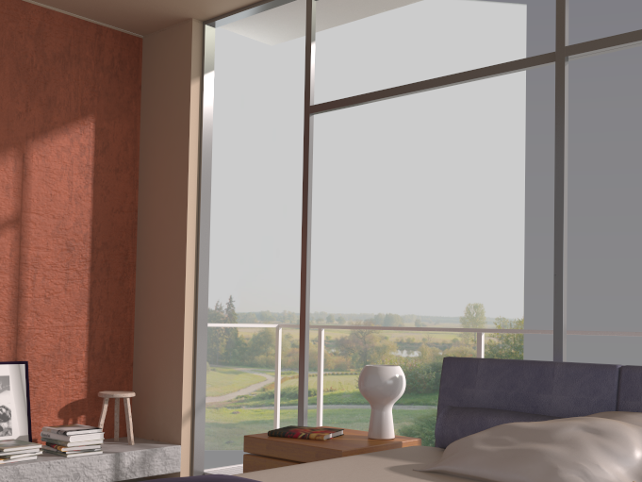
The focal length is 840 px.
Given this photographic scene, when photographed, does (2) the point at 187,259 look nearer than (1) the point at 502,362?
No

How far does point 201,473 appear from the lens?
221 inches

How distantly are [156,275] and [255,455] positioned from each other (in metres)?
2.29

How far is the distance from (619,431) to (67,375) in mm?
3957

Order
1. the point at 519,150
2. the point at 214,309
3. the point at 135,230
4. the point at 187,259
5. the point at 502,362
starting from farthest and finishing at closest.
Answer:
the point at 519,150
the point at 214,309
the point at 135,230
the point at 187,259
the point at 502,362

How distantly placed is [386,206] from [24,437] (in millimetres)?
18481

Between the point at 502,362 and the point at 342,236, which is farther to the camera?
the point at 342,236

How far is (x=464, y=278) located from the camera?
76.5 ft

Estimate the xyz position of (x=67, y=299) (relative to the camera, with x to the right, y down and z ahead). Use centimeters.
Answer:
(-170, 39, 564)

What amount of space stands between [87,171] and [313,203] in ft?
56.6

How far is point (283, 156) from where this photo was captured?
23018 mm

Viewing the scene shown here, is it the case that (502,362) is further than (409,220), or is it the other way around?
(409,220)

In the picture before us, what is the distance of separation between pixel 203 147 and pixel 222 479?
3.48 m

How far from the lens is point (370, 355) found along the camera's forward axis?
2279cm

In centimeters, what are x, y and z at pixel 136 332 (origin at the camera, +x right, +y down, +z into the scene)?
(-132, 65, 599)

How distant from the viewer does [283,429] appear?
395cm

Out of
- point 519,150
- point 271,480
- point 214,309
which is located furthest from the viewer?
point 519,150

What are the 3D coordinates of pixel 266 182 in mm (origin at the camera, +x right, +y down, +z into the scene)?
(-1478, -1578, 22882)

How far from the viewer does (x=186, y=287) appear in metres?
5.64

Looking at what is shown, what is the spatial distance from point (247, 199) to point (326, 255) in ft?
8.59

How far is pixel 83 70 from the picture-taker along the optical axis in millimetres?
5842

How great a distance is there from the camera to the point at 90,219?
229 inches

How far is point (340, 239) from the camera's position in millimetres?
22993
